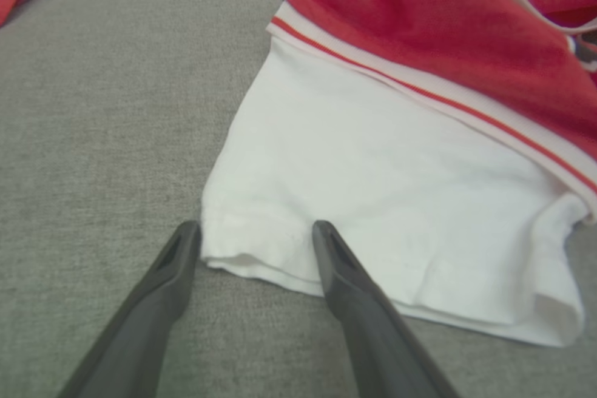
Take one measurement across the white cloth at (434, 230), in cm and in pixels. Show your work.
Actual span ≈ 12.7 cm
Edges: (224, 145), (577, 289)
Span in pixels = sqrt((577 - 224)^2 + (289 - 145)^2) = 381 px
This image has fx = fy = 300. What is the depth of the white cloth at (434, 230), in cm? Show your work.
Depth = focal length * actual span / span in pixels = 300 * 12.7 / 381 = 10.0 cm
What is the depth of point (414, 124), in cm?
12.0
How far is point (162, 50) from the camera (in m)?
0.16
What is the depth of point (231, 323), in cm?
9.0
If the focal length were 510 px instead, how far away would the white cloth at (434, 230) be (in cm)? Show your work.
Depth = focal length * actual span / span in pixels = 510 * 12.7 / 381 = 17.0 cm
